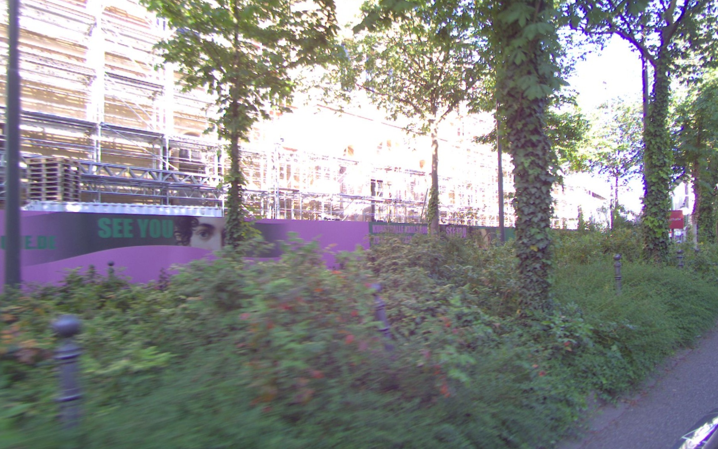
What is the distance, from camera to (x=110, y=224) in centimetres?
793

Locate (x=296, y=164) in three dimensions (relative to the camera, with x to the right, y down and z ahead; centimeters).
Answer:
(-371, -341, 2482)

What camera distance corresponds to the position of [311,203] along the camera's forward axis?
24.8 meters

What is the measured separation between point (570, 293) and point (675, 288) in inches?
72.7

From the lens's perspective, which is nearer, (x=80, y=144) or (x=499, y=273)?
(x=499, y=273)

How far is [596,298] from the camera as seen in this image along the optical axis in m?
6.05

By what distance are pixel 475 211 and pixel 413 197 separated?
68.1 feet

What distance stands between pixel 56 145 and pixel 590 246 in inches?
711

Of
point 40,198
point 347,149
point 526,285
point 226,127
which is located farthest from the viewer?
point 347,149

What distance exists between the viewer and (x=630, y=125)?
25135mm

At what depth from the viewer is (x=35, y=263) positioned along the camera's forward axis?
7157 mm

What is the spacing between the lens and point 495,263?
6880 mm

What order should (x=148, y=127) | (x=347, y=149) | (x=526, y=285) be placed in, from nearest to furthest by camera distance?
(x=526, y=285) < (x=148, y=127) < (x=347, y=149)

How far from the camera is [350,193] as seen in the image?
23515mm

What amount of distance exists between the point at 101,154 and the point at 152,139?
2158 millimetres

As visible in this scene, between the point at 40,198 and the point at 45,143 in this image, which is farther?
the point at 45,143

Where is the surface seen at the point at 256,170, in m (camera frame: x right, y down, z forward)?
(-5.75, -2.93, 23.66)

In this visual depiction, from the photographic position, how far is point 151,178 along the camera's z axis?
17181 millimetres

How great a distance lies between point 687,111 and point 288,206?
18.3 metres

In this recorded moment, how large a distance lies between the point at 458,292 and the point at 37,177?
13.6m

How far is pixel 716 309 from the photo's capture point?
6.94 m

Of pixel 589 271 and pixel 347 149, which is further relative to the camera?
pixel 347 149

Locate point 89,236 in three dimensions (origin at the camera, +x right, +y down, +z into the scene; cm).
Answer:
(-493, 21, 768)
